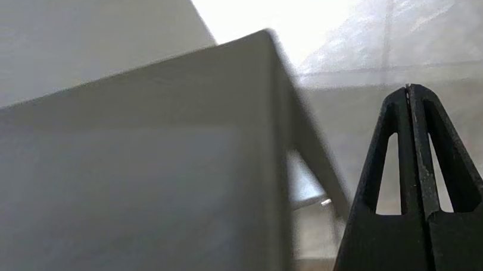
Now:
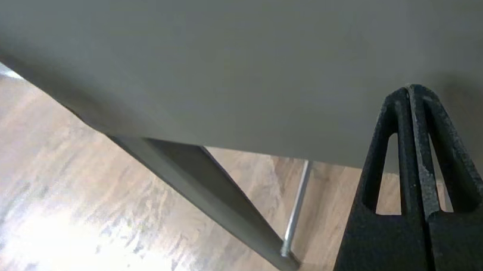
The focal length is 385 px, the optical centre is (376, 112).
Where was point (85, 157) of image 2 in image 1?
out of view
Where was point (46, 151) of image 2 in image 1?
out of view
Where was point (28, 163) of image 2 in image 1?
out of view
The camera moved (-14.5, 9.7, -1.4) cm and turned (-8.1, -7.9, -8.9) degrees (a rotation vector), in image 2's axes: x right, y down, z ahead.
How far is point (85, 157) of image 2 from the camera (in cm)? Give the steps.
In image 1: out of view, so can't triangulate
Depth by eye ≈ 106.2 cm
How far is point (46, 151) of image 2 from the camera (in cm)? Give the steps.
In image 1: out of view, so can't triangulate
Depth by eye ≈ 110.4 cm
